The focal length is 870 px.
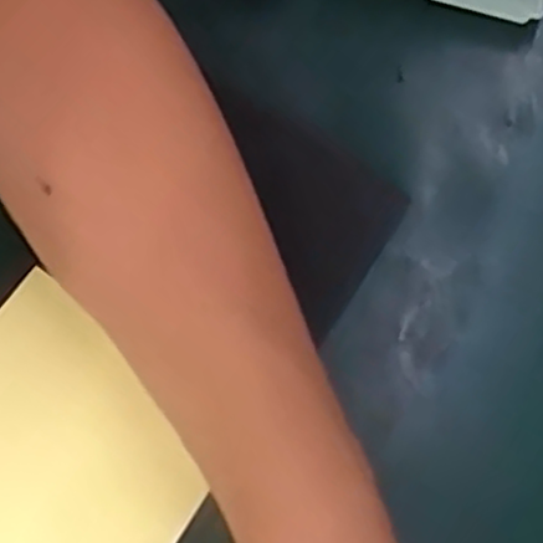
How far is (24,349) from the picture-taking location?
33.8 centimetres

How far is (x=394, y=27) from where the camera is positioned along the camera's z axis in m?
0.375

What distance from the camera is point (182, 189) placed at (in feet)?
0.924

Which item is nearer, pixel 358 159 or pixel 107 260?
pixel 107 260

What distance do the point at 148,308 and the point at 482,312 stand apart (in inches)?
5.05

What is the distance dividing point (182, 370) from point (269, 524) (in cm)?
5.3

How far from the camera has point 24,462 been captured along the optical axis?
33.7 centimetres

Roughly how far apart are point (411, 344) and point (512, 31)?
154 mm

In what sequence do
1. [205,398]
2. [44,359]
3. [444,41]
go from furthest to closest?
[444,41]
[44,359]
[205,398]

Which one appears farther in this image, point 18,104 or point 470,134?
point 470,134

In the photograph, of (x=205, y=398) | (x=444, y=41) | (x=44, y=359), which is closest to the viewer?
(x=205, y=398)

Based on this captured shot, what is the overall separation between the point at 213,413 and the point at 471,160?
0.151 m

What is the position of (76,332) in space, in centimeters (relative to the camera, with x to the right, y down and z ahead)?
(-7.2, 2.1, 33.4)

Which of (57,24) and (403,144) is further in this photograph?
(403,144)

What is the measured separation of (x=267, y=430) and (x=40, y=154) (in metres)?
0.114

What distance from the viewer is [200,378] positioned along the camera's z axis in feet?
0.899

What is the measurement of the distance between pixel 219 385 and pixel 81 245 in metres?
0.065

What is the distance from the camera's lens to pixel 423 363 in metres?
0.329

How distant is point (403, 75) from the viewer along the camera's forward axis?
0.364 meters

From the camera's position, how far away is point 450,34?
0.374 metres

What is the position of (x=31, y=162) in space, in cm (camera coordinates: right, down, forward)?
(-7.8, -3.6, 28.6)

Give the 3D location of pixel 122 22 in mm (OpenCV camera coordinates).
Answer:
(-52, -85, 293)

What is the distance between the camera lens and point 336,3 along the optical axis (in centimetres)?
38.0
